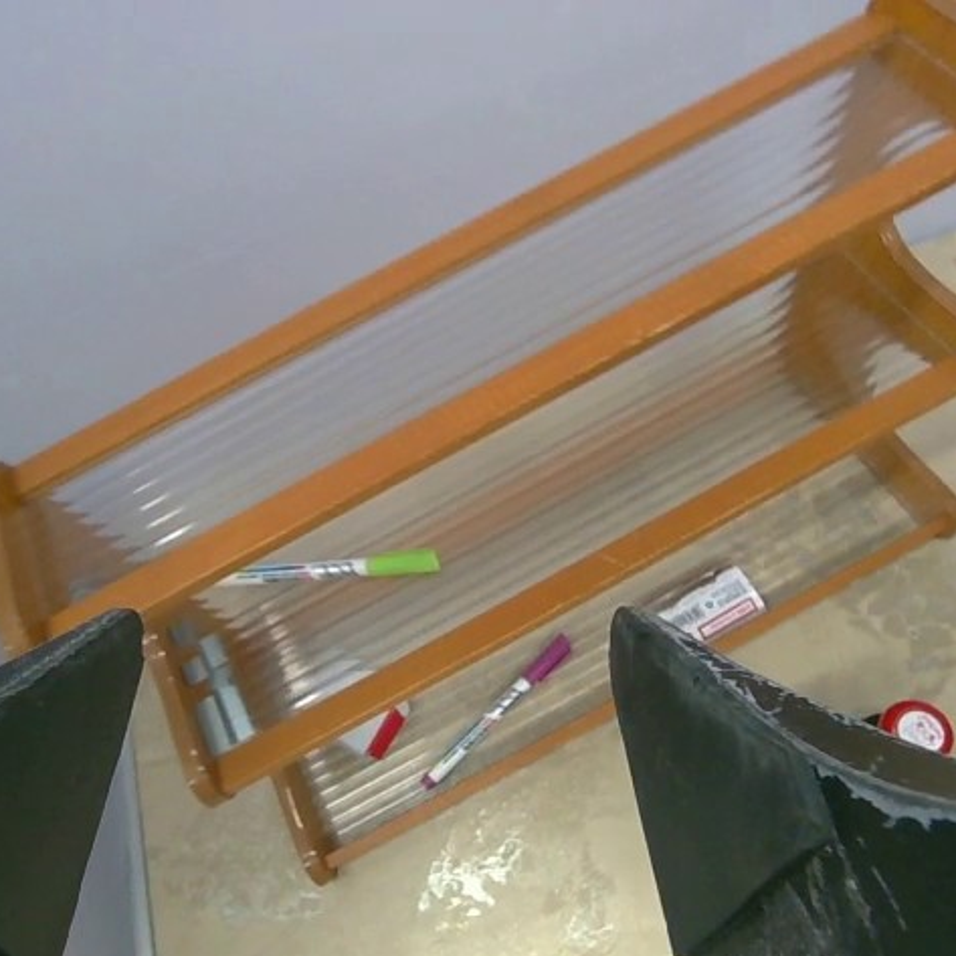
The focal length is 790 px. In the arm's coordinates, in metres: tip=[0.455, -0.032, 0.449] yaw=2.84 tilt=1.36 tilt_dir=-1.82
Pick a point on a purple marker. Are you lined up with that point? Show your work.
Purple marker: at (496, 708)
Spot straight below the gripper: (550, 846)
Error right in the image: about -0.029 m
Error up in the image: about 0.089 m
Image right, in the arm's axes = (cos(yaw), sin(yaw)) = (cos(2.84), sin(2.84)) = (-0.955, 0.297)
Image up, in the arm's axes = (-sin(yaw), cos(yaw)) = (-0.297, -0.955)
Move = error right * image right + error up * image up = -0.029 * (-0.955, 0.297) + 0.089 * (-0.297, -0.955) = (0.001, -0.094) m
Goal = tip + move = (0.455, -0.032) + (0.001, -0.094) = (0.456, -0.126) m
Distance to move = sqrt(0.001^2 + (-0.094)^2) = 0.094 m
Lined up (within 0.02 m)? 0.094 >= 0.02, so no
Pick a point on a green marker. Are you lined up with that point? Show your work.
Green marker: at (348, 568)
Spot straight below the gripper: (550, 846)
Error right in the image: about -0.091 m
Error up in the image: about 0.135 m
Image right, in the arm's axes = (cos(yaw), sin(yaw)) = (cos(2.84), sin(2.84)) = (-0.955, 0.297)
Image up, in the arm's axes = (-sin(yaw), cos(yaw)) = (-0.297, -0.955)
Move = error right * image right + error up * image up = -0.091 * (-0.955, 0.297) + 0.135 * (-0.297, -0.955) = (0.047, -0.156) m
Goal = tip + move = (0.455, -0.032) + (0.047, -0.156) = (0.502, -0.188) m
Distance to move = sqrt(0.047^2 + (-0.156)^2) = 0.163 m
Lined up (within 0.02 m)? 0.163 >= 0.02, so no
